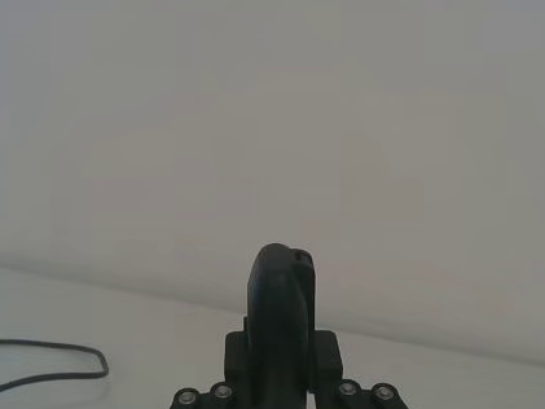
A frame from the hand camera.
am i right that pixel (394, 250) is further from camera than pixel (522, 96)
Answer:
yes
What's the z-distance of pixel (30, 221) from the camera? Report lengths in centimeters. Round it. Leave out the unit.
Answer:
70
Taking depth into account, what's the distance between pixel (394, 250) and pixel (87, 275)? Report lengths in centimeters. Round it. Leave out the unit.
Answer:
42
Give the 3D distance separating pixel (535, 269) and pixel (522, 96). Report lengths in centimeters. Round it. Leave out the unit.
Answer:
16
